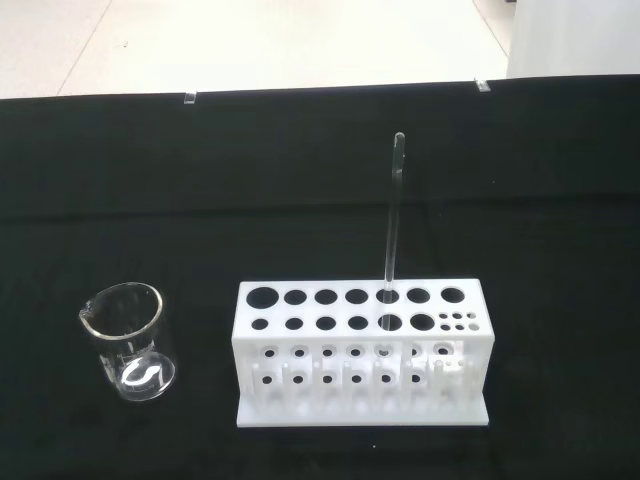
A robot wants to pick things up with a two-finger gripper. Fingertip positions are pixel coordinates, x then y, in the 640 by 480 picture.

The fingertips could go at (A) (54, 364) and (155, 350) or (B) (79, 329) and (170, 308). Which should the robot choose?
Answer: B

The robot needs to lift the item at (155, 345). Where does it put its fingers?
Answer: [[76, 347], [176, 312]]

